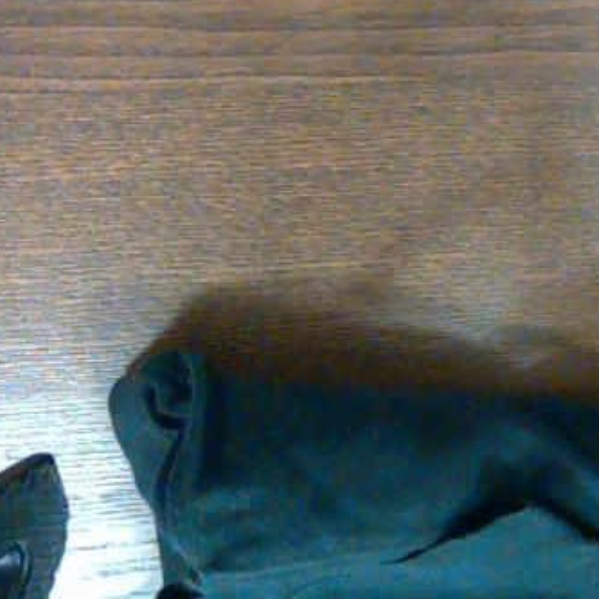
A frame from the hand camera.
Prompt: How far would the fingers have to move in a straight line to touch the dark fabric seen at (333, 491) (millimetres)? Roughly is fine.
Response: 84

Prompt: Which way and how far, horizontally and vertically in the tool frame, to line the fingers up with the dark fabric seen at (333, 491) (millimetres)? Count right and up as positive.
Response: -5, -62

